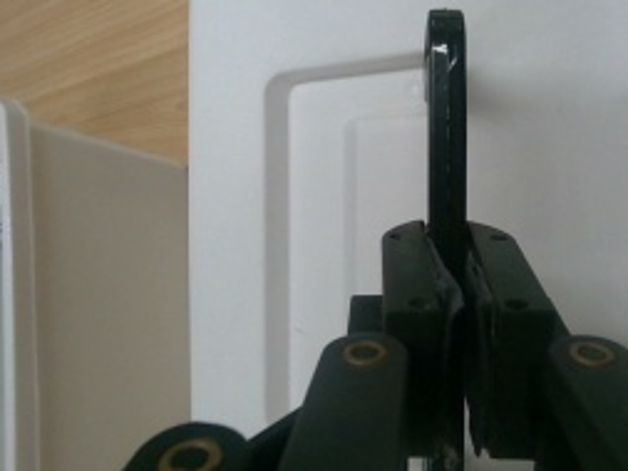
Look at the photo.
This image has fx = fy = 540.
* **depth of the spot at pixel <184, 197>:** 15.2 inches
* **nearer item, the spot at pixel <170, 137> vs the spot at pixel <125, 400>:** the spot at pixel <125, 400>
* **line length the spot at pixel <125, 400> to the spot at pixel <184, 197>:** 5.4 inches
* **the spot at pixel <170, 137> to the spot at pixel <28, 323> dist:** 7.4 inches
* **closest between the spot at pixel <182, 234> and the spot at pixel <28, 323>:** the spot at pixel <28, 323>
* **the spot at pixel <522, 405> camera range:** 2.9 inches
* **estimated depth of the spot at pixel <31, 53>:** 21.8 inches
